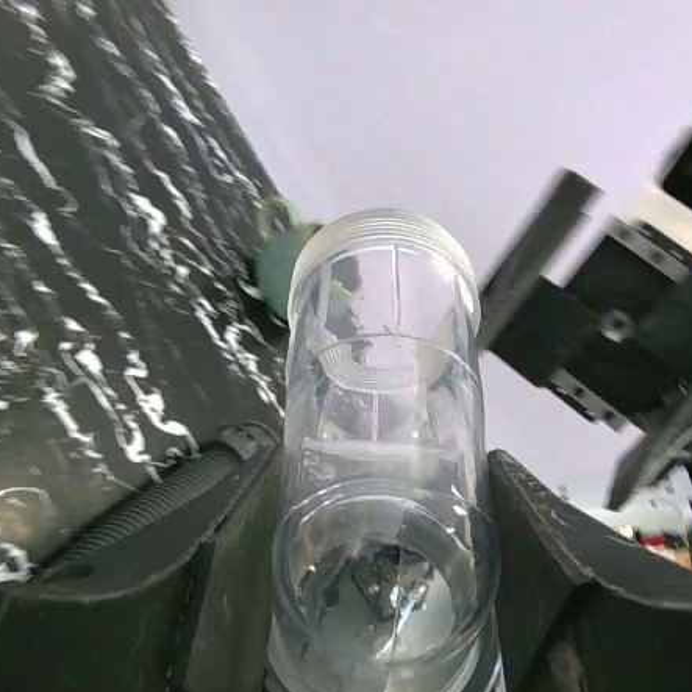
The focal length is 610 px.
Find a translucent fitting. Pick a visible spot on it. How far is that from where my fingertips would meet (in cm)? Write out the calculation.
Where the fingertips would meet: pixel (383, 459), depth ~ 14.9 cm
Translucent fitting: pixel (386, 555), depth ~ 11.0 cm
Ahead = object depth - fingertip depth = 11.0 - 14.9 = -3.9 cm
Right of the fingertips ~ 0.1 cm
Down from the fingertips ~ 1.2 cm
Total distance = sqrt(ahead**2 + right**2 + down**2) = sqrt((-3.9)**2 + 0.1**2 + 1.2**2) = 4.1 cm
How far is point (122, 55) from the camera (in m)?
0.64
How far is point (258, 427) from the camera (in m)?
0.59
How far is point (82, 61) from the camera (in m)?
0.58
